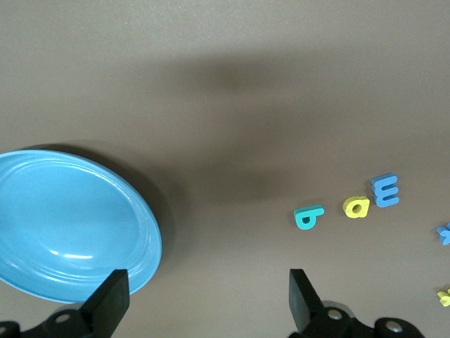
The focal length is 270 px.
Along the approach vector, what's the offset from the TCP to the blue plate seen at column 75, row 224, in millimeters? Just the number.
127
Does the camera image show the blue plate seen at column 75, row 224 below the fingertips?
no
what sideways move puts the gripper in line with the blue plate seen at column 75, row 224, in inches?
6.0 left
